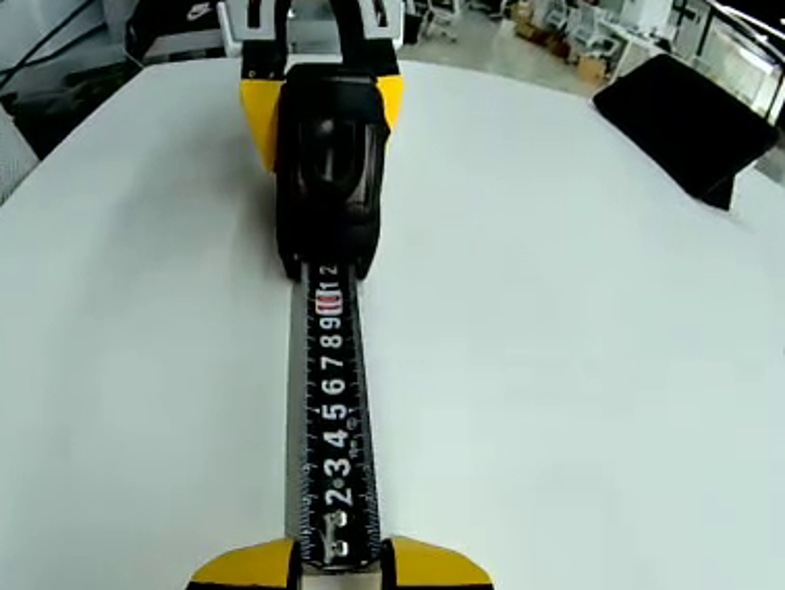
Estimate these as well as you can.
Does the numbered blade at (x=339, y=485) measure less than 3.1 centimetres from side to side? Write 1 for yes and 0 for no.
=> 1
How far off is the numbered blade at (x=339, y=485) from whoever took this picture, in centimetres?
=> 12.3
